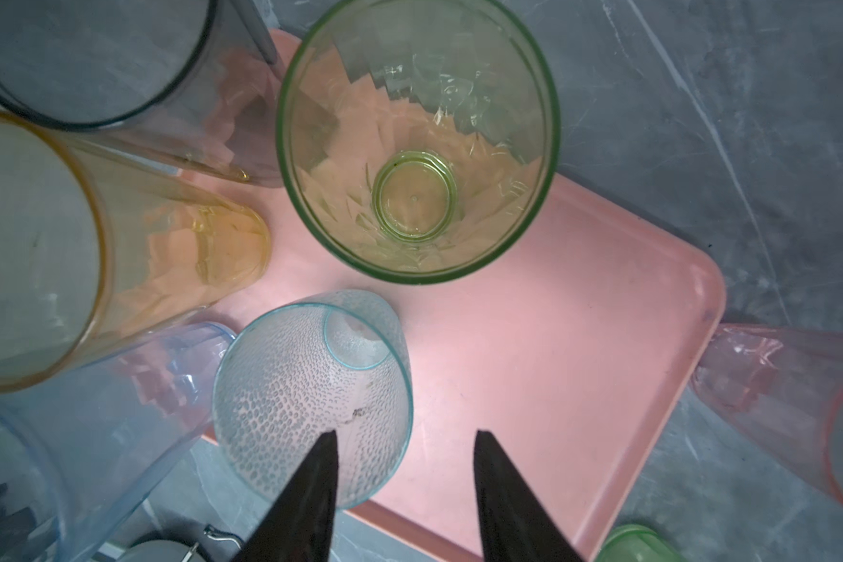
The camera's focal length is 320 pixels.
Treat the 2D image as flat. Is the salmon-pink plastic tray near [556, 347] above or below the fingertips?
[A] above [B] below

[A] above

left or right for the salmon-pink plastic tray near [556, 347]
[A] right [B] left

[A] right

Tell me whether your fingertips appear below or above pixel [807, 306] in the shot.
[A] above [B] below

[B] below

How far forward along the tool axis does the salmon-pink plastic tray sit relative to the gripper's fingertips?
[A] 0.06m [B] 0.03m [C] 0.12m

[C] 0.12m

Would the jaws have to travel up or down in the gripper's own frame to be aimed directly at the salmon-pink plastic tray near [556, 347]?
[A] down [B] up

[A] down

